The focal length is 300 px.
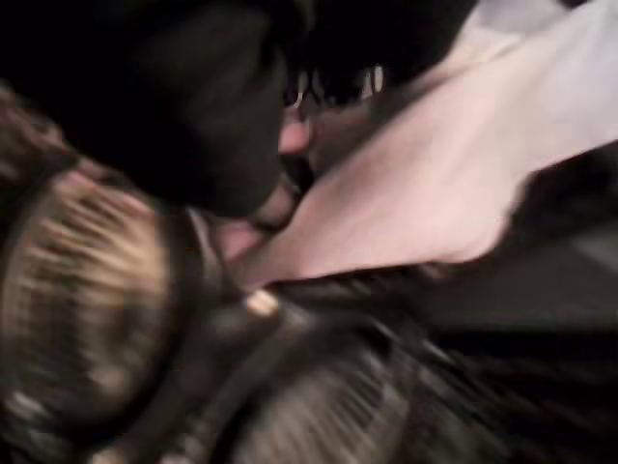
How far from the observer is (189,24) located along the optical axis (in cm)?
5.4

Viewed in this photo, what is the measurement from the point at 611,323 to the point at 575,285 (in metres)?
0.02

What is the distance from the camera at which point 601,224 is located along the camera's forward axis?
14.6 cm

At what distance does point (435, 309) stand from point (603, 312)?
7.2 centimetres

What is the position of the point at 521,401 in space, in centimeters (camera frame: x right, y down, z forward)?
(11.8, 8.1, 15.9)

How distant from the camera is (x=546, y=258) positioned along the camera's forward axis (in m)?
0.16

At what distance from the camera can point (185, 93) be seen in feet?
0.21

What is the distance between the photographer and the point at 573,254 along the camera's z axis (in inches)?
6.04

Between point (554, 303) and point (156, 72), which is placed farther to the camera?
point (554, 303)

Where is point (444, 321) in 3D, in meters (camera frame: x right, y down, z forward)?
(0.085, 0.042, 0.172)

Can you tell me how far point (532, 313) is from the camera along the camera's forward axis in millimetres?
155

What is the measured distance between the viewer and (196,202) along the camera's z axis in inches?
3.61

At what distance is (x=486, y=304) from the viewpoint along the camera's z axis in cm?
16.5

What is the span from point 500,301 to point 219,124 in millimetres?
166

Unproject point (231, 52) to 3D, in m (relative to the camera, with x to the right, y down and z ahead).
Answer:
(-0.013, -0.039, 0.061)

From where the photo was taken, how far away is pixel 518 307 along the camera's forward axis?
0.16 metres
